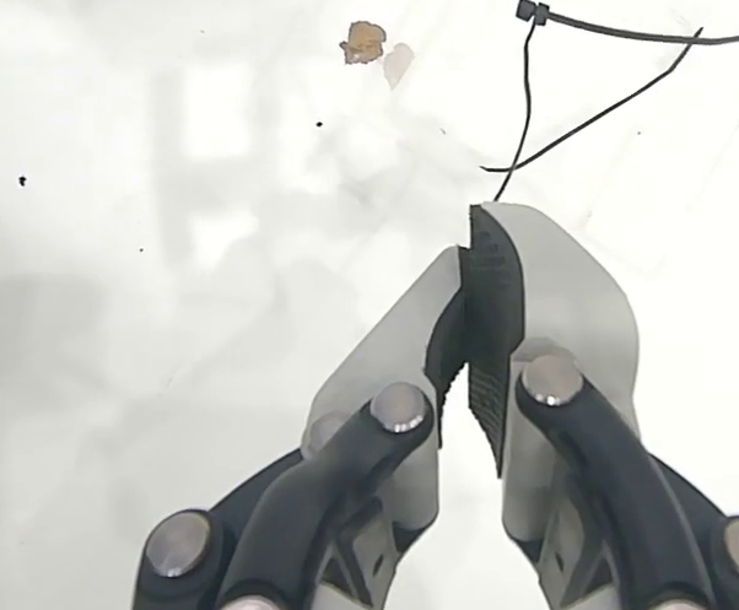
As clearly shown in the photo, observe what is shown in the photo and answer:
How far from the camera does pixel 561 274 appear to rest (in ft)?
0.300

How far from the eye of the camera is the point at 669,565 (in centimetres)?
6.4

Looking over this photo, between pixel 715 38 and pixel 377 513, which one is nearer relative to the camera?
pixel 377 513

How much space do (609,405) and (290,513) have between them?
0.136ft

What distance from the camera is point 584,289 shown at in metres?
0.090

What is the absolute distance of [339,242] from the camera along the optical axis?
0.620 feet

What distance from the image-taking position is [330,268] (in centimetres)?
19.2

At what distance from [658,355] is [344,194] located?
141mm

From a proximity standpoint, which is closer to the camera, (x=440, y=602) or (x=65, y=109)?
(x=65, y=109)

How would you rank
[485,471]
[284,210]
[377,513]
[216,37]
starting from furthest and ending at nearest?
[485,471]
[284,210]
[216,37]
[377,513]

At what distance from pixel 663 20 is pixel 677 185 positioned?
0.062 metres

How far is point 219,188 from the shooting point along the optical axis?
0.580 ft

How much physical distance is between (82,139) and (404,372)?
12.0 cm

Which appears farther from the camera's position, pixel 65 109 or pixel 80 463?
pixel 80 463

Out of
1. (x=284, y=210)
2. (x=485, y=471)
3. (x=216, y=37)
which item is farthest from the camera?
(x=485, y=471)

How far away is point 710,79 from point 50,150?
0.212 m

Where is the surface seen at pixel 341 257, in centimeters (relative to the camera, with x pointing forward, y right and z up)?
(19.1, -0.9, 1.4)

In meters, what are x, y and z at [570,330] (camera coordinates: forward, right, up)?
(0.087, 0.029, -0.004)

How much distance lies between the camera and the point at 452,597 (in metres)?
0.246

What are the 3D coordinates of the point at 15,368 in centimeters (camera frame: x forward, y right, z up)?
(18.5, -9.5, -1.6)

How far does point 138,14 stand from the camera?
0.157 meters

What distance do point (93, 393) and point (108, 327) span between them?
0.066ft

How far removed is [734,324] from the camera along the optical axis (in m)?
0.232
